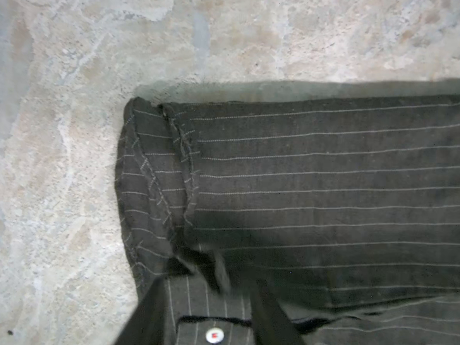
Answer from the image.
The straight-line distance between the gripper tips and the small pale round button is 9 cm.
To reach the cloth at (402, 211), the hand has to go right.
Moving straight along its axis, the tool tip reaches the level of the cloth after 7 cm.
